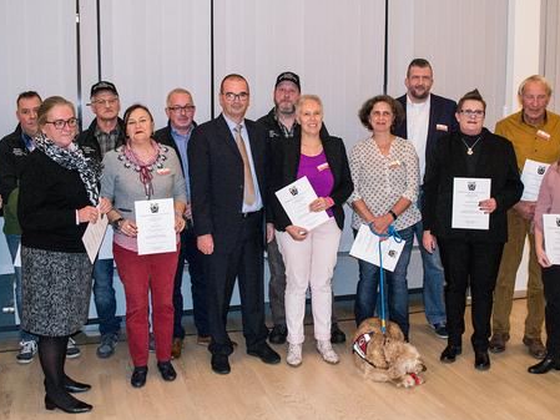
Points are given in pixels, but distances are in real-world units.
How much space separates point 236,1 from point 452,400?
3267 mm

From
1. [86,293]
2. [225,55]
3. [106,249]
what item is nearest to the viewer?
[86,293]

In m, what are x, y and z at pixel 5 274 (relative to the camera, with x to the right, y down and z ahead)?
(-2.01, 0.48, 4.89)

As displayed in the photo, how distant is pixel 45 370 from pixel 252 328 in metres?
1.24

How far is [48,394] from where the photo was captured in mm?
3330

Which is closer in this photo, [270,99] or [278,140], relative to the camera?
[278,140]

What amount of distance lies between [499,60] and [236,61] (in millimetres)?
2306

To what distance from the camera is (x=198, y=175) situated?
145 inches

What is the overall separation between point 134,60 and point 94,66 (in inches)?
11.1

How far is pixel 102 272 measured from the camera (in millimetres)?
4195

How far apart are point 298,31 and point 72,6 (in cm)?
167

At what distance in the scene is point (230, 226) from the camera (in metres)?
3.73

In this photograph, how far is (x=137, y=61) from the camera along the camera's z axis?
4.81 m

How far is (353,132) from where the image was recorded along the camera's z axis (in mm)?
5368

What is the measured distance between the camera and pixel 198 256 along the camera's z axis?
4.16m

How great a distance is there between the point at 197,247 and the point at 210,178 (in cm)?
48

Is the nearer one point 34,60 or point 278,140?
point 278,140

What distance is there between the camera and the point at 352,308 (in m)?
5.38

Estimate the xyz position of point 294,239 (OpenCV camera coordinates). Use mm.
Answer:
(87, 173, 3790)

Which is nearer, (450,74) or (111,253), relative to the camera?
(111,253)

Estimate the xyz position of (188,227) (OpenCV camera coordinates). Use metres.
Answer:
(-0.57, 0.11, 4.12)

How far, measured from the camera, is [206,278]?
12.5 feet

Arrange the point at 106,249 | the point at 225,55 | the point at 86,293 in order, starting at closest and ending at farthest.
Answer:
the point at 86,293
the point at 106,249
the point at 225,55
